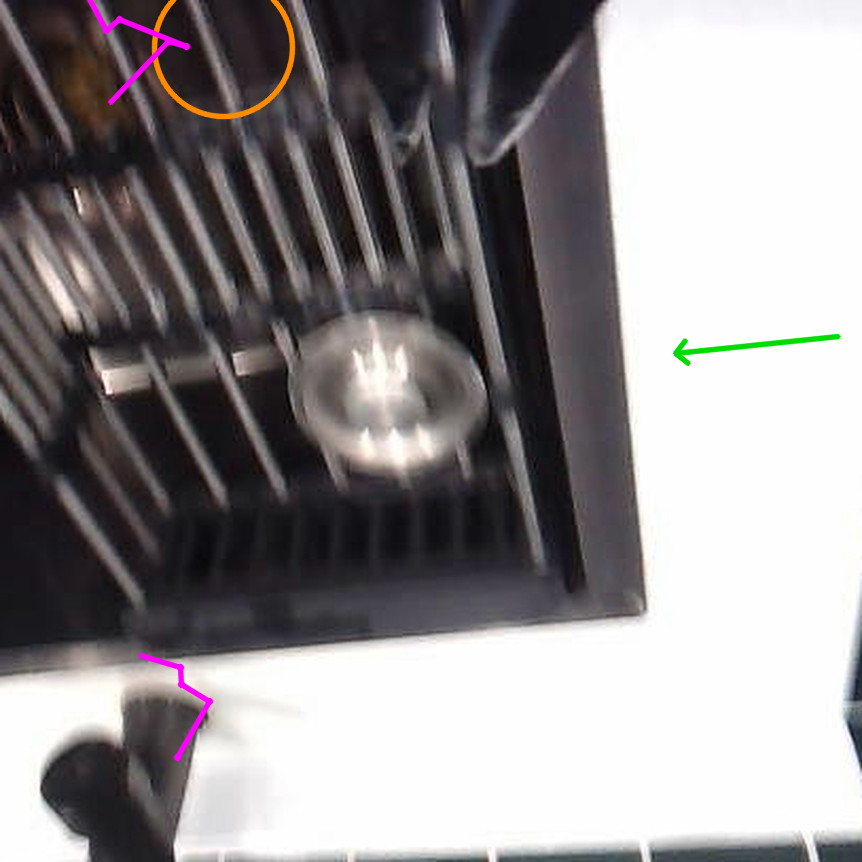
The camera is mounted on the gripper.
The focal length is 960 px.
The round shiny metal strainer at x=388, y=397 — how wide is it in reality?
About 87mm.
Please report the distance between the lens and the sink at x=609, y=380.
About 329mm.
